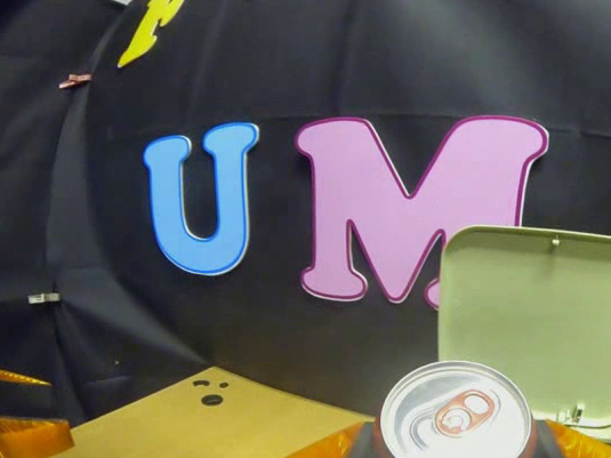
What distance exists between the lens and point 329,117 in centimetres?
52.8

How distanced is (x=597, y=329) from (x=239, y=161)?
0.582 metres

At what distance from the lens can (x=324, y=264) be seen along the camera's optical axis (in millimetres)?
575

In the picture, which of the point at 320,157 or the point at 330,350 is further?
the point at 330,350

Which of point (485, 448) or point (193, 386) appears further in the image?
point (193, 386)

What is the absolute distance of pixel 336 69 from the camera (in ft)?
1.681

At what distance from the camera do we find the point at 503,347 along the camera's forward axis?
26.9 centimetres

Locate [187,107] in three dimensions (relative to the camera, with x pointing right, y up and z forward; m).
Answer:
(-0.255, 0.265, 0.659)

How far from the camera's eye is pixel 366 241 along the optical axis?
52.6 cm

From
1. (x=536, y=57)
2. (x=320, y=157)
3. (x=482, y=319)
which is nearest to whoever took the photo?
(x=482, y=319)

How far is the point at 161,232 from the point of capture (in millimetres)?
758

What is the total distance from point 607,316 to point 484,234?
13.0 centimetres

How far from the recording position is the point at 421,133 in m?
0.452

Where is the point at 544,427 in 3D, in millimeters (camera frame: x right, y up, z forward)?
(83, -86, 95)

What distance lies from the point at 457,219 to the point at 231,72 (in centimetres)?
50.7

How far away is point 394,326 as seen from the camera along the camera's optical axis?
0.534m

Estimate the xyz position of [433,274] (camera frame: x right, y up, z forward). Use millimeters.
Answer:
(175, -71, 476)

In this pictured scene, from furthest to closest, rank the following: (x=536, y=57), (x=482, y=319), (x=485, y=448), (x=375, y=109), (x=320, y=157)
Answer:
1. (x=320, y=157)
2. (x=375, y=109)
3. (x=536, y=57)
4. (x=482, y=319)
5. (x=485, y=448)

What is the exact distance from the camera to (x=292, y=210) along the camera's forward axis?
1.931 feet

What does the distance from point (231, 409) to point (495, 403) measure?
0.772 metres

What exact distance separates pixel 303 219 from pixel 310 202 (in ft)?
0.110

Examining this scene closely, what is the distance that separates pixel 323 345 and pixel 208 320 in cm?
30.8

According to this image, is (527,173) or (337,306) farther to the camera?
(337,306)
